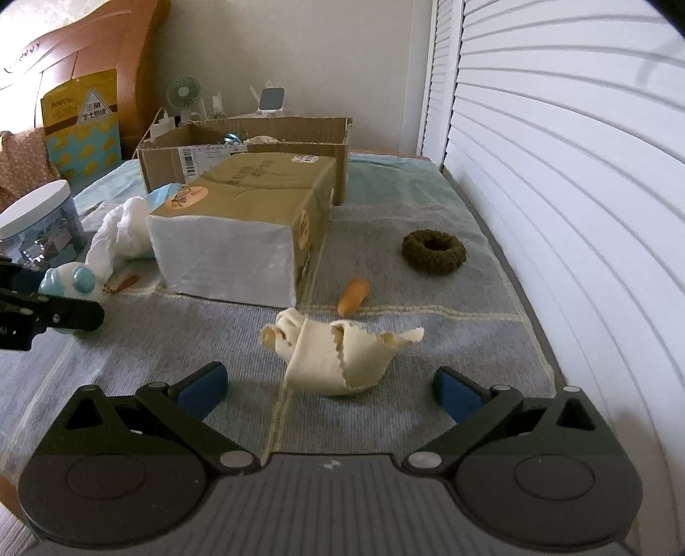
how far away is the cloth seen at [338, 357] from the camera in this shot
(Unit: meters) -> ~0.127m
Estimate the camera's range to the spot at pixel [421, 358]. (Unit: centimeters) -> ~16.3cm
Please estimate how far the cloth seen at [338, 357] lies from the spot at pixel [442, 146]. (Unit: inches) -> ~19.6in
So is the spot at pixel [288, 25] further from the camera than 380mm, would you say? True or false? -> true
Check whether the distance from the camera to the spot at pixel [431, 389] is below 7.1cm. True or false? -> false
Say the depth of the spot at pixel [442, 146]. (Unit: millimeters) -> ~489mm
